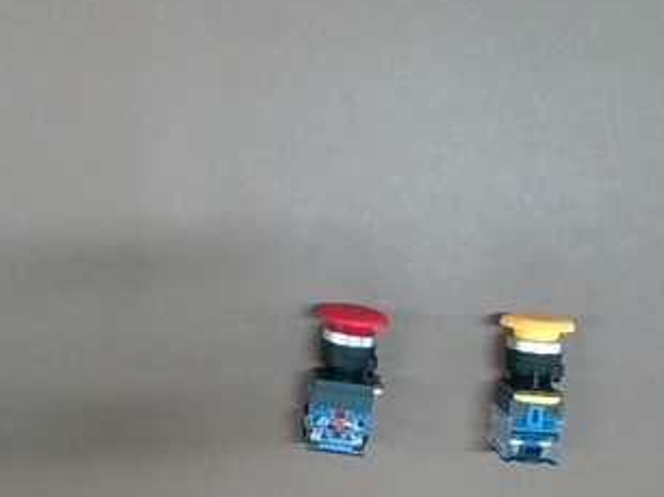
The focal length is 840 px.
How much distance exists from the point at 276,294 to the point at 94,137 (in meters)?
0.130

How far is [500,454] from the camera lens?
45.4 centimetres

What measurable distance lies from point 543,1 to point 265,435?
280mm

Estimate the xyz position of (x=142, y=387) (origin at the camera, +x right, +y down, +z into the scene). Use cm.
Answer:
(-10.7, 7.8, 46.3)

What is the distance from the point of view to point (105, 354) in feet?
1.510

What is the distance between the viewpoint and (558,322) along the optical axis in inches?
17.57

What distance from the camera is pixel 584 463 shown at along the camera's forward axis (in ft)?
1.577

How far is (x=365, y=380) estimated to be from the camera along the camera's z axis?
45.0 cm

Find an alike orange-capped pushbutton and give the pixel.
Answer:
(532, 383)

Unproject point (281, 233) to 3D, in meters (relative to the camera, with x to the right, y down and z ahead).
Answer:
(-0.029, -0.008, 0.463)

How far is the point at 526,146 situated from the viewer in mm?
469

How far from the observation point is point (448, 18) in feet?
1.517

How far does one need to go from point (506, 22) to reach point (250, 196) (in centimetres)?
16.5

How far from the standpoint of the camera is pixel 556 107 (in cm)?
46.9
